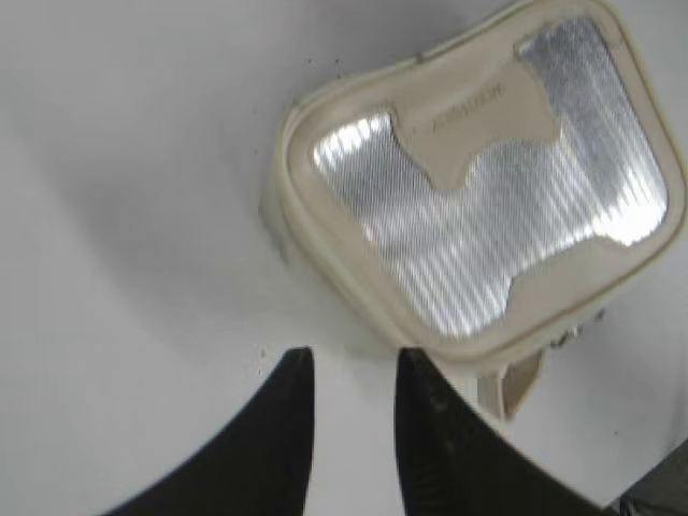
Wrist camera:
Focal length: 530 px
Which of the spot at pixel (20, 41) and the spot at pixel (245, 415) is the camera farther from? Reply in plain English.
The spot at pixel (20, 41) is further.

Tell me the distance from the viewpoint to the spot at pixel (88, 455). Reply in plain English.
About 0.316 meters.

Compute the depth of the spot at pixel (36, 399) in camera coordinates. Reply in plain English.
Looks like 0.316 meters.

What's the distance between the spot at pixel (20, 41) and the spot at pixel (186, 90)? Reply in plain English.
The distance is about 0.105 meters.

The spot at pixel (186, 90): less than 0.2 meters from camera? Write 1 for yes and 0 for no.
0

what's the real distance the spot at pixel (99, 126) to the spot at pixel (118, 96)
Reply in plain English.
They're about 0.023 meters apart.

Distance from the spot at pixel (245, 415) to the spot at pixel (88, 455)? Reply in plain English.
That's roughly 0.284 meters.

